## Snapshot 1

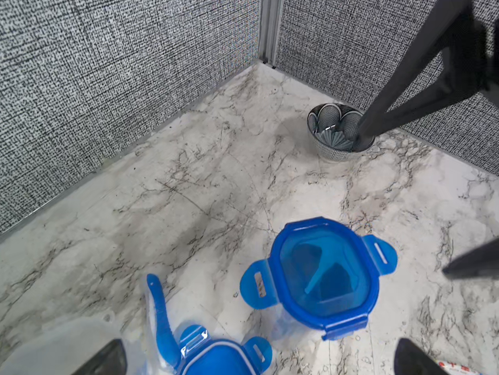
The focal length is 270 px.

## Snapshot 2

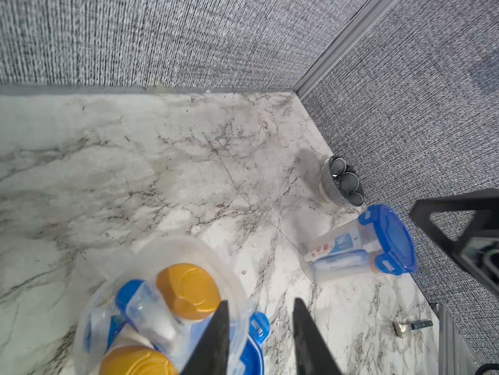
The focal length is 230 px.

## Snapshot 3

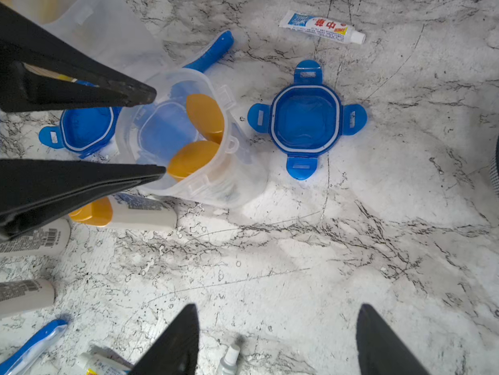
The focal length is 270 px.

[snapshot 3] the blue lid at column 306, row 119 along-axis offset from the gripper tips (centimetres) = 24.2
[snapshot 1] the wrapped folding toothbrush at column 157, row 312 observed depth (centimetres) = 29.6
